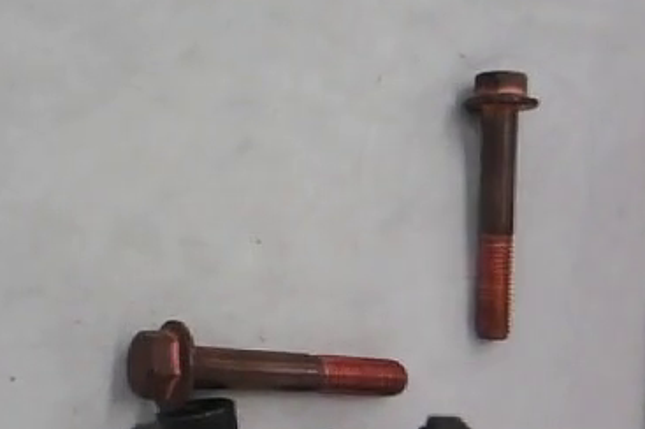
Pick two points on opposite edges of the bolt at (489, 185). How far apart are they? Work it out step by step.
Physical size: about 6.4 cm
Opposite edges: (476, 300), (504, 71)
Apparent size = sqrt((504 - 476)^2 + (300 - 71)^2) = 231 px
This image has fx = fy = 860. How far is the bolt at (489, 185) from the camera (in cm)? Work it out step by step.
Depth = focal length * physical size / apparent size = 860 * 6.4 / 231 = 23.8 cm
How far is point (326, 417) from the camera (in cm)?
22.4
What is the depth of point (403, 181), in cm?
23.9
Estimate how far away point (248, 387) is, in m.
0.206
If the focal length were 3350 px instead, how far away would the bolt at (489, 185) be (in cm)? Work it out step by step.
Depth = focal length * physical size / apparent size = 3350 * 6.4 / 231 = 92.8 cm
